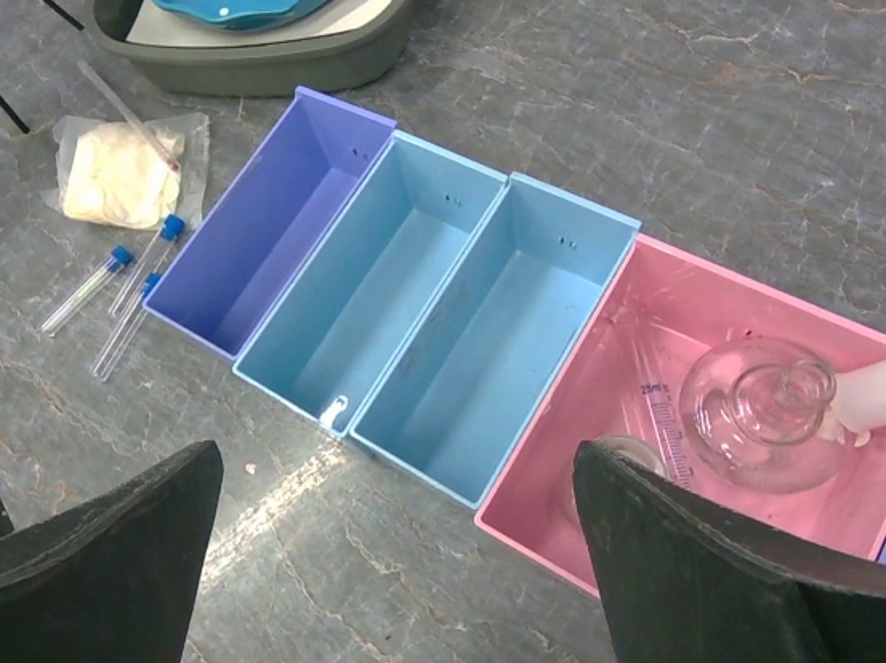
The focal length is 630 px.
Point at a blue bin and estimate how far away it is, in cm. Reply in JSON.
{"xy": [447, 412], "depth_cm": 37.5}
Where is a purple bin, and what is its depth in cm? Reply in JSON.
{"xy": [269, 220], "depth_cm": 41.6}
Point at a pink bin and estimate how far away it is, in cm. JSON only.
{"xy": [704, 301], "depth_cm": 32.7}
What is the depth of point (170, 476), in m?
0.122
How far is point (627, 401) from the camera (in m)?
0.358
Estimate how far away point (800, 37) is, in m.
0.421
